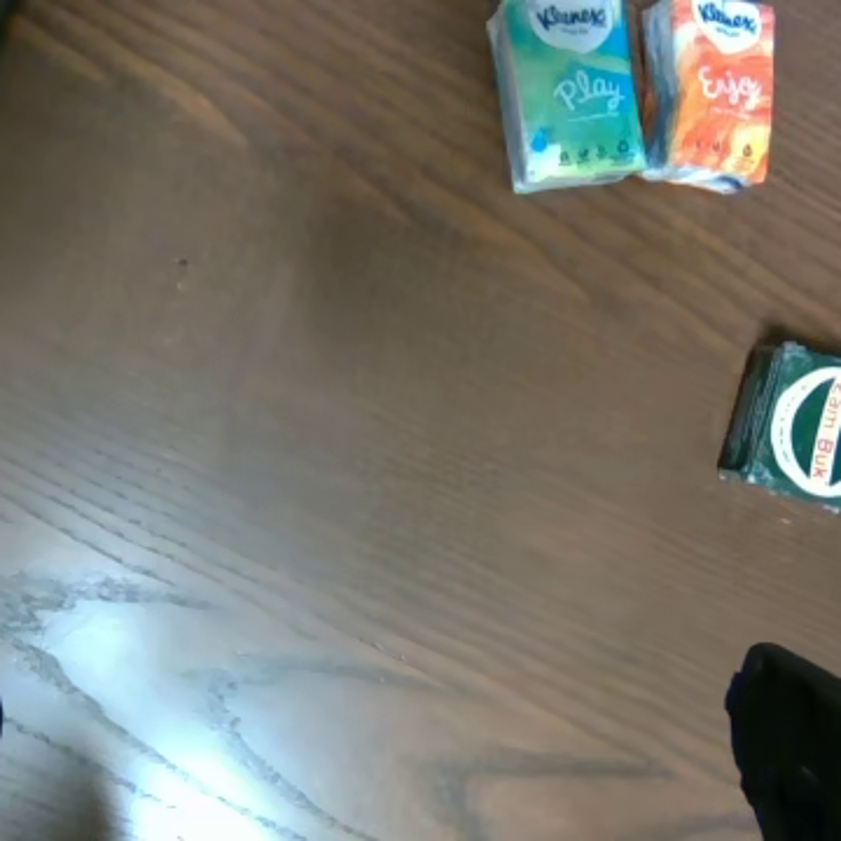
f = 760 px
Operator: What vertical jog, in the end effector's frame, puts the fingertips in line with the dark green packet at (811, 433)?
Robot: Go 7.5 centimeters down.
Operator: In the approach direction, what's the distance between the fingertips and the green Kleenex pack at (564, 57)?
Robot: 26.2 centimeters or so.
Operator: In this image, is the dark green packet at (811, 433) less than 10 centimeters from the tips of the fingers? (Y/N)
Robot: N.
